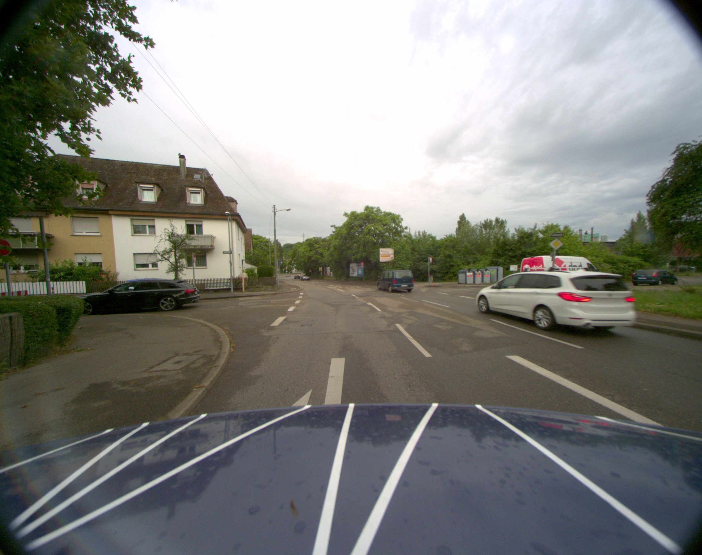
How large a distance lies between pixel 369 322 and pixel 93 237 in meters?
24.2

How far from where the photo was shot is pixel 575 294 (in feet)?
19.0

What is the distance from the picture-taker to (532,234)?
1235 inches

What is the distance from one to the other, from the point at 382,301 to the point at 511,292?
767 cm

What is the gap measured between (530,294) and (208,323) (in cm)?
1068

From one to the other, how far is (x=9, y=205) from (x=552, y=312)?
11269 millimetres

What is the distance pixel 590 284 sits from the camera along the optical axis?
556cm

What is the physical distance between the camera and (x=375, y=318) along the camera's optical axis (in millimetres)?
9152

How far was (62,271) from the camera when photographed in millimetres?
16450

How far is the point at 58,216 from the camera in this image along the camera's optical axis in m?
5.56

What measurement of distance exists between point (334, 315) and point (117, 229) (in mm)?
21454

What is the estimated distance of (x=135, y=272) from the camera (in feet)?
67.3

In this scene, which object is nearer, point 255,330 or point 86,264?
point 255,330

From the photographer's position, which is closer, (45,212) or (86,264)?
(45,212)

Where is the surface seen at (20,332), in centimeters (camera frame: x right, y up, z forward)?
(-530, -84, 394)

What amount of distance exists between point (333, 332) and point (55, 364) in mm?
5635

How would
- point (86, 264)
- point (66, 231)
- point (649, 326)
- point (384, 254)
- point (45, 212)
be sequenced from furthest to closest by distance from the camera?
point (384, 254) → point (66, 231) → point (86, 264) → point (45, 212) → point (649, 326)

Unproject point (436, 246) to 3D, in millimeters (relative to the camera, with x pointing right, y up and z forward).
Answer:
(14126, 5592, 41181)

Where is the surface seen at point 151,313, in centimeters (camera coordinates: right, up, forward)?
(-935, -156, 1149)

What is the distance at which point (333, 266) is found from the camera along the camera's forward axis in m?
63.4

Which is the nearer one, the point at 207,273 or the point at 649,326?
the point at 649,326

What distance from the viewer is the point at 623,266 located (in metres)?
31.7

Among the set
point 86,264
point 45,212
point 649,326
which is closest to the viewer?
point 649,326
